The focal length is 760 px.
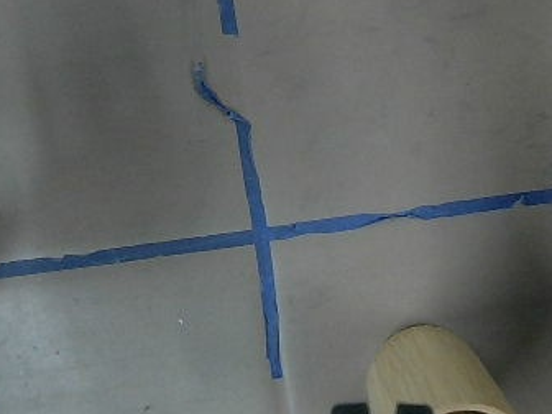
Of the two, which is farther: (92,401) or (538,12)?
(92,401)

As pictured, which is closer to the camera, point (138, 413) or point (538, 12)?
point (538, 12)

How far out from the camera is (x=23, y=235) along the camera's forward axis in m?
0.517

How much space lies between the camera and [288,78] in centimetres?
49.5

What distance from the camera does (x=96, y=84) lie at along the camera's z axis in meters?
0.498

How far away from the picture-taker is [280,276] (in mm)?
519

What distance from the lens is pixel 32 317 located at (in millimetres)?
527

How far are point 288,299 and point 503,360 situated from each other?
157 mm

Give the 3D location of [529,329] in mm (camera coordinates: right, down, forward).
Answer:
(177, 85, 522)

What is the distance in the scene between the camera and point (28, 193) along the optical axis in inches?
20.15

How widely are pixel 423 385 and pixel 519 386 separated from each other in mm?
131

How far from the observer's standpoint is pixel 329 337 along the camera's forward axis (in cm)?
52.5

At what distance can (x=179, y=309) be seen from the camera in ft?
1.718

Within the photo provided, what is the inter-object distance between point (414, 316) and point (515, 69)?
180 millimetres

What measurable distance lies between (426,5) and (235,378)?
0.283 m

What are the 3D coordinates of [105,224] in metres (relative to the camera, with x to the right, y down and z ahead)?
(-0.112, 0.011, 0.515)

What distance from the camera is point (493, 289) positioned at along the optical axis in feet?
1.698

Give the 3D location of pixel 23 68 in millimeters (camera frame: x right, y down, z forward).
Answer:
(-162, -90, 497)

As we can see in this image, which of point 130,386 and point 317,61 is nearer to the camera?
point 317,61

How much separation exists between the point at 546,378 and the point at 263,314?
0.204 m

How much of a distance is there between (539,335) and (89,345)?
1.015 ft
